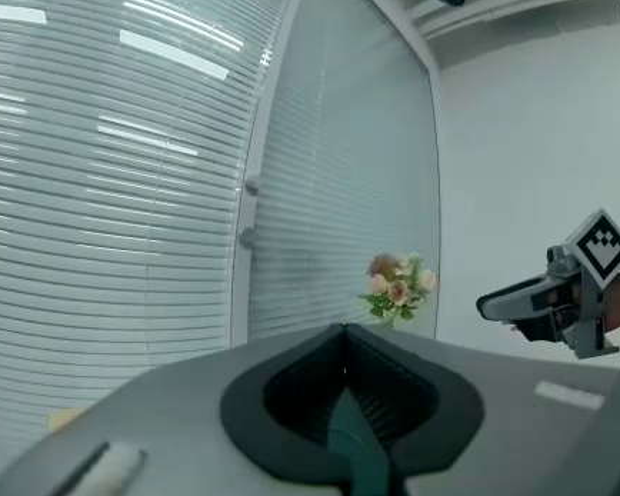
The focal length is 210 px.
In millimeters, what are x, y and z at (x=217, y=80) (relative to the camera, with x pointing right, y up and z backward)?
(-213, 348, -375)

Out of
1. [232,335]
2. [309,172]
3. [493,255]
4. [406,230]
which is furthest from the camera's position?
[493,255]

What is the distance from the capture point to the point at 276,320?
49.7 centimetres

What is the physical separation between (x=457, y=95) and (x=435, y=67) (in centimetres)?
31.6

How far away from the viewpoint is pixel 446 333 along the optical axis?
1.109m

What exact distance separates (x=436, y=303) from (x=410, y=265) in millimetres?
933

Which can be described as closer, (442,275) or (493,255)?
(493,255)

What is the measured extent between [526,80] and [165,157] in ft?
6.585

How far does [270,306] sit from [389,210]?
1.813 ft

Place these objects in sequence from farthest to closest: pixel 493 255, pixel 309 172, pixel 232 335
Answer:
1. pixel 493 255
2. pixel 309 172
3. pixel 232 335

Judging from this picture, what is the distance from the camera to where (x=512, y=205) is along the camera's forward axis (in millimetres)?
887

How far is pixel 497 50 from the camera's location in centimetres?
86.4

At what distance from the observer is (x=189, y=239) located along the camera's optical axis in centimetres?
38.6

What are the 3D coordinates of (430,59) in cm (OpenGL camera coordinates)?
(90.6, 149.1, -114.3)

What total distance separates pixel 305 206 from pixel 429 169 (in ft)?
2.912

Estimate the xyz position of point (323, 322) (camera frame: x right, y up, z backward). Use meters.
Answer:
(0.034, -0.204, -0.583)

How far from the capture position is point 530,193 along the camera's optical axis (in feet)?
2.634

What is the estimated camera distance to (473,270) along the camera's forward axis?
3.401 ft

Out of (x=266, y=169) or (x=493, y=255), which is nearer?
(x=266, y=169)

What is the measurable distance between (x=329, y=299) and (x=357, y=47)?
95.3 cm

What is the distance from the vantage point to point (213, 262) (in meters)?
0.415

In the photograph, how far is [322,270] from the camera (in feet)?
1.892

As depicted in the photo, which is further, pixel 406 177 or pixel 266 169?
pixel 406 177
